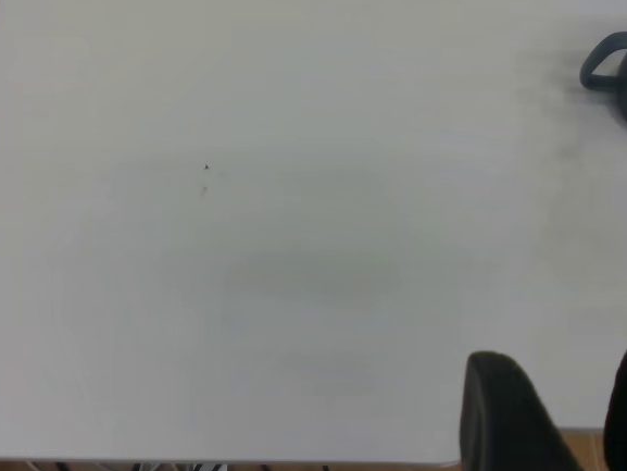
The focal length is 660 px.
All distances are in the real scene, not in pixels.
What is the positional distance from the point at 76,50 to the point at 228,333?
0.32 meters

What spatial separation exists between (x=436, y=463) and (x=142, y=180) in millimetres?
318

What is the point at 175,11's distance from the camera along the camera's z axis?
0.64 meters

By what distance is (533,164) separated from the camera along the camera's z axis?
0.55m

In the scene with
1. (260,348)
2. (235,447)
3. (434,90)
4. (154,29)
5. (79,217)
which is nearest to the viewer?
(235,447)

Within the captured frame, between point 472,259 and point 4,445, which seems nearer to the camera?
point 4,445

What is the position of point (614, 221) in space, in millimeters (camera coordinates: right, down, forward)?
(234, -11, 525)

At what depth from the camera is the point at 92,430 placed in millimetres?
457

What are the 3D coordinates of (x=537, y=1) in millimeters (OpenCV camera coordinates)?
(210, -220, 638)

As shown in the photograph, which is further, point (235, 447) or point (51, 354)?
point (51, 354)

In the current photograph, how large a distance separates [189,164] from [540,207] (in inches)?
11.32

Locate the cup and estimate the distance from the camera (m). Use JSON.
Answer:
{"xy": [622, 70], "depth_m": 0.567}

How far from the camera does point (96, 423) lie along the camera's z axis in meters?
0.46

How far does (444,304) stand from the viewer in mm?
495

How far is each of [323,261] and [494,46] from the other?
267 mm

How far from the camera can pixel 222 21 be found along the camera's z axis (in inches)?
25.03

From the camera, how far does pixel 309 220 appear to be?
1.745 ft

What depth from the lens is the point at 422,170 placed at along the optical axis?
1.810 ft
